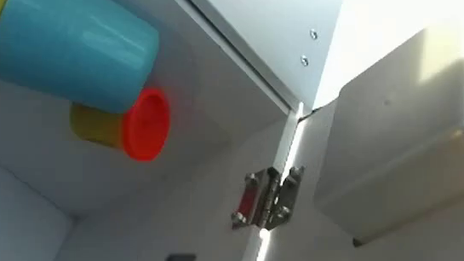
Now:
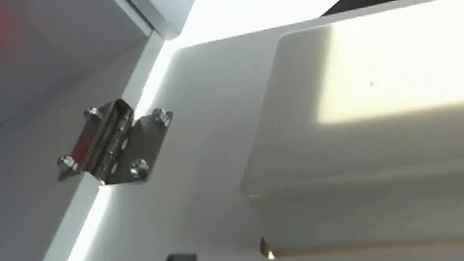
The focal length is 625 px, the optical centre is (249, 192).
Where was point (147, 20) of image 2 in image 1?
[286, 102]
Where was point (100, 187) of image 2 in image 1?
[262, 232]
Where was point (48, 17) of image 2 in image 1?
[211, 102]
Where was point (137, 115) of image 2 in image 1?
[283, 177]
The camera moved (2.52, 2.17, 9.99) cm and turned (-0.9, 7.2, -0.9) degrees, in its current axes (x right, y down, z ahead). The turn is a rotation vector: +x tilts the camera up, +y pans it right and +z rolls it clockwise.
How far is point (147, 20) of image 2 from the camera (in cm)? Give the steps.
Same point in image 1: (286, 102)
Lens distortion: small
With the camera's turn undone = (286, 102) rotated by (0.9, -7.2, 0.9) degrees = (209, 92)
Parallax in y = 92 - 20 = 72 px
Pixels from centre = 92 - 192 = -100 px
Depth = (focal length * move down - pixels from centre * move ahead) / parallax = (625 * 2.17 - (-100) * 9.99) / 72 = (1356.25 - (-999)) / 72 = 2355.25 / 72 = 32.7 cm
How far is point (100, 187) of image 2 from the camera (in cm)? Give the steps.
Same point in image 1: (262, 232)
Lens distortion: small
With the camera's turn undone = (262, 232) rotated by (0.9, -7.2, 0.9) degrees = (183, 222)
Parallax in x = 183 - 100 = 83 px
Pixels from centre = 183 - 249 = -66 px
Depth = (focal length * move right - pixels from centre * move ahead) / parallax = (625 * 2.52 - (-66) * 9.99) / 83 = (1575 - (-659.34)) / 83 = 2234.34 / 83 = 26.9 cm
